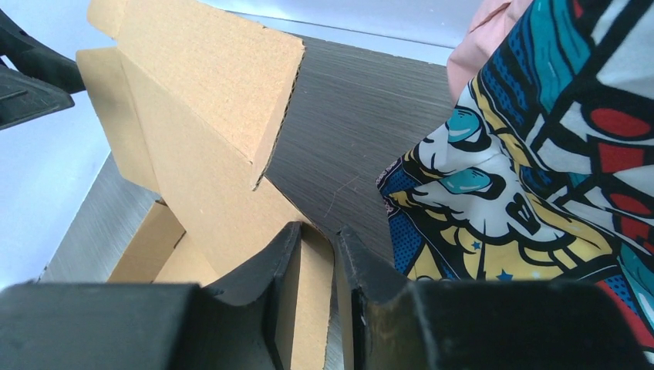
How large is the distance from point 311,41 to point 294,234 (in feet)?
1.248

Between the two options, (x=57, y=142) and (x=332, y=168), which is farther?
(x=57, y=142)

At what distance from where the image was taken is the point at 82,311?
32 mm

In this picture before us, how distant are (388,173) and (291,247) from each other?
0.197m

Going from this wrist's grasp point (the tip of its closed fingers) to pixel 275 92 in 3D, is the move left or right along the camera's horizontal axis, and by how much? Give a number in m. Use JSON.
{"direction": "left", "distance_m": 0.019}

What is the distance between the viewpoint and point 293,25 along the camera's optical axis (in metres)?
0.472

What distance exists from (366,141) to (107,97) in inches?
10.34

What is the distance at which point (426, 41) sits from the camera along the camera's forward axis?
0.343 metres

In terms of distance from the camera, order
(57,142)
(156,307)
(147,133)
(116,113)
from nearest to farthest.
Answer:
(156,307)
(147,133)
(116,113)
(57,142)

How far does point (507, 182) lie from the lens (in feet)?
0.696

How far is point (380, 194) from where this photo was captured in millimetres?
322

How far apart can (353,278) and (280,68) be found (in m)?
0.108

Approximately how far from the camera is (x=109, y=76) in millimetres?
307

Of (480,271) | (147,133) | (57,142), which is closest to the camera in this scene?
(480,271)

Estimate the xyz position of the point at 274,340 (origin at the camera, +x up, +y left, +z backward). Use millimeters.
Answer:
(-32, 10, -70)

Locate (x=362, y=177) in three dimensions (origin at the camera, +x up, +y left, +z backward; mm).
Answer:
(12, -40, -338)

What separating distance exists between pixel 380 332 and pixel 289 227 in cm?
8.5

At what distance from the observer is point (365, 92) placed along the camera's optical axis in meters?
0.366

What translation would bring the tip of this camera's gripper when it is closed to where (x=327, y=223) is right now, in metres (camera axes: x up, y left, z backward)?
(-0.018, -0.008, -0.195)

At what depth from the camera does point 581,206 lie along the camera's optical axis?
0.424 ft

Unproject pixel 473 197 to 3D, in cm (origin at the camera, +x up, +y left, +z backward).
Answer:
(-0.6, -10.9, -24.1)

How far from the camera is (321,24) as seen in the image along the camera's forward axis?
0.443 metres

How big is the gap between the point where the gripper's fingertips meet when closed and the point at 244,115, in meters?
0.068

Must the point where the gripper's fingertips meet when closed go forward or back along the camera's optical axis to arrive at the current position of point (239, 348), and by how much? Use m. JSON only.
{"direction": "back", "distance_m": 0.095}

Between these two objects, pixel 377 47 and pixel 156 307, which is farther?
pixel 377 47

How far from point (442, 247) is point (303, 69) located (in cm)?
28.6

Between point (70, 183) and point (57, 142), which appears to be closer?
point (57, 142)
